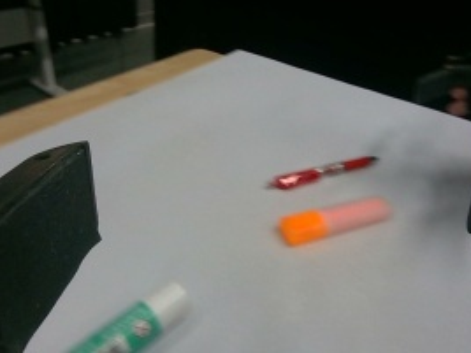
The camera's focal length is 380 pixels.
the highlighter at (306, 225) depth (from camera)	0.331 metres.
distance the red pen at (289, 181) to the highlighter at (306, 225)	0.070 metres.
depth reading for the red pen at (289, 181)	0.393 metres.
the highlighter at (306, 225) est. width	0.025 metres.
